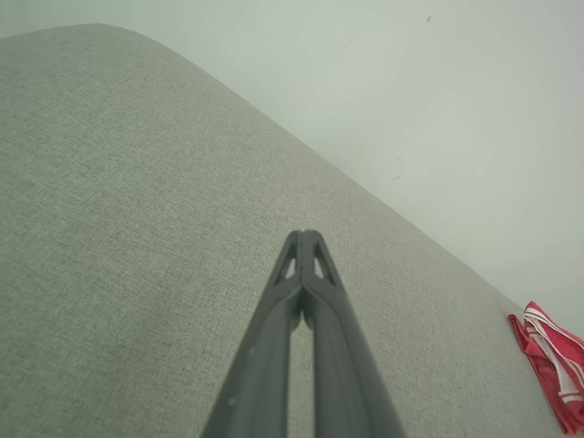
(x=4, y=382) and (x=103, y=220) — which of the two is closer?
(x=4, y=382)

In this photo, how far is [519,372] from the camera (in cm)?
38.3

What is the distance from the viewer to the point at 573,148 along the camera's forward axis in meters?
0.58

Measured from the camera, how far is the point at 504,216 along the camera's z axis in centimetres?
68.9

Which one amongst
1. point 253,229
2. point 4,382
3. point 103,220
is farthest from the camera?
point 253,229

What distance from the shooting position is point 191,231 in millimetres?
214

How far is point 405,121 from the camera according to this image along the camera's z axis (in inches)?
22.99

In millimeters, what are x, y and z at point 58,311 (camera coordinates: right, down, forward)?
(-113, 45, 147)

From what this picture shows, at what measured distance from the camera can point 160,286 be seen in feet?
0.59

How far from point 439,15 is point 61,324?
61.6 cm

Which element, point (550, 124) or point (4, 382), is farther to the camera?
point (550, 124)

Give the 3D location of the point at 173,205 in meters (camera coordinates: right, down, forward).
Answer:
(-0.086, -0.010, 0.219)

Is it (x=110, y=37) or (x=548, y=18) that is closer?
(x=110, y=37)

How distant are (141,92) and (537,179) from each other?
0.75m

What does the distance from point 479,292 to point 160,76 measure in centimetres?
55.4

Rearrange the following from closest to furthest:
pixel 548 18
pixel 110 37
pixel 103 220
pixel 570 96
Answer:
pixel 103 220 → pixel 110 37 → pixel 548 18 → pixel 570 96

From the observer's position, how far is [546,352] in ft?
1.39

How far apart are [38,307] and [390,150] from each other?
0.61 meters

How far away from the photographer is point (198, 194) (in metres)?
0.24

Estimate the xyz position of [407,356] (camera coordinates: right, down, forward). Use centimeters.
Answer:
(10.2, 12.1, 26.6)

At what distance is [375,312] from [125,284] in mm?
204

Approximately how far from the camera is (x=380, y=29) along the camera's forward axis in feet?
1.62

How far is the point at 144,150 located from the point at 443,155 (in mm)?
581
